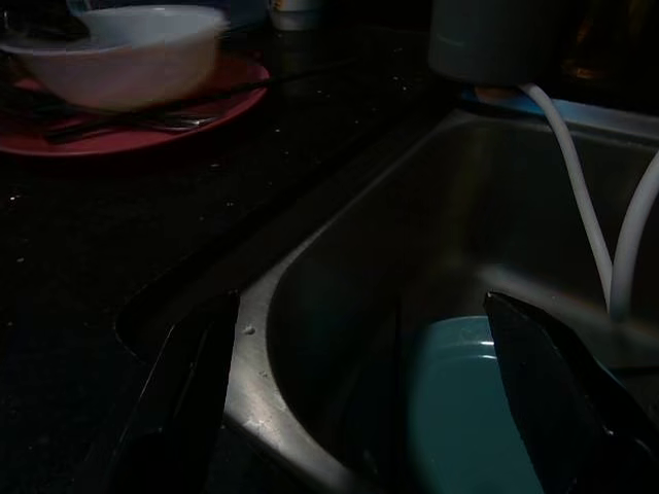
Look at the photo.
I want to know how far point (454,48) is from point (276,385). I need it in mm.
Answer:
Roughly 333 mm.
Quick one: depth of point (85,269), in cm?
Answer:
Roughly 18.9 cm.
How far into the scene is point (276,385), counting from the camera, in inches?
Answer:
It's about 7.6 in away.
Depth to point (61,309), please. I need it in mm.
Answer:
Around 170 mm.
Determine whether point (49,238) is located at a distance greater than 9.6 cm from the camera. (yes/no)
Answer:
Yes.
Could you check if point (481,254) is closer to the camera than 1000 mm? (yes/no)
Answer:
Yes.
